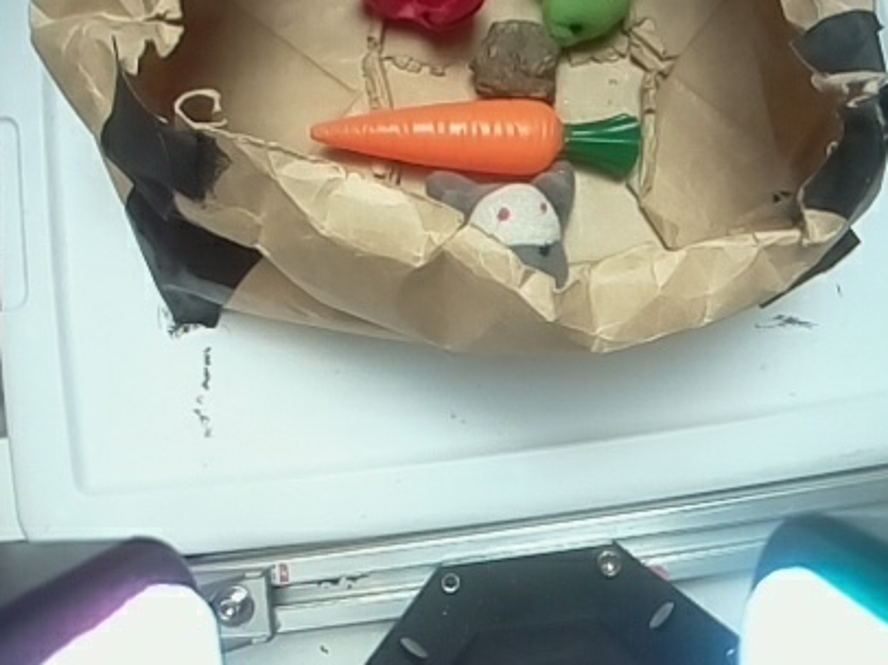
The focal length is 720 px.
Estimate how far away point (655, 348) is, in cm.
29.1
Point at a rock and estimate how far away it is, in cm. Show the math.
Location: (515, 62)
Edge pixels: (476, 56), (559, 62)
Span in the image = sqrt((559 - 476)^2 + (62 - 56)^2) = 83 px
Physical span: about 3.2 cm
Distance = focal length * physical span / span in the image = 720 * 3.2 / 83 = 27.8 cm
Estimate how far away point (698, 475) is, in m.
0.286
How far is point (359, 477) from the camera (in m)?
0.287
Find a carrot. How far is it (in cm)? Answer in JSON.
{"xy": [451, 134], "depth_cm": 27.6}
